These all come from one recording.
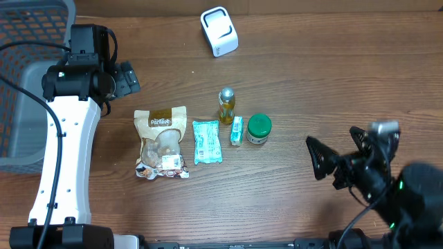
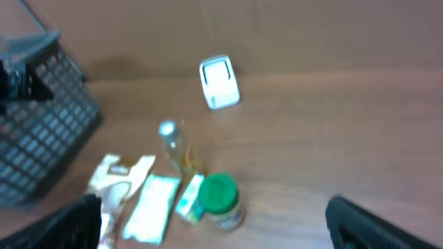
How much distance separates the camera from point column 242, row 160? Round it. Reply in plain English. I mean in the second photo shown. The depth of point column 242, row 160 is 49cm.
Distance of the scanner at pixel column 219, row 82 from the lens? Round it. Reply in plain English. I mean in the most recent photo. Judging by eye, the scanner at pixel column 219, row 82 is 60cm from the camera.
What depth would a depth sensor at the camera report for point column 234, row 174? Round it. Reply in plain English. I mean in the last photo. Judging by eye, point column 234, row 174 is 47cm from the camera.
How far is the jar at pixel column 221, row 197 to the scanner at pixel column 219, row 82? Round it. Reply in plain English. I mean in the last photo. The actual distance between the jar at pixel column 221, row 197 and the scanner at pixel column 219, row 82 is close to 34cm.
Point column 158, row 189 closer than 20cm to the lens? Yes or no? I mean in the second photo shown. No.
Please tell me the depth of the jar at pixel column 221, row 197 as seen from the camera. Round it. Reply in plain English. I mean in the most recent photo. The jar at pixel column 221, row 197 has a depth from the camera of 35cm.
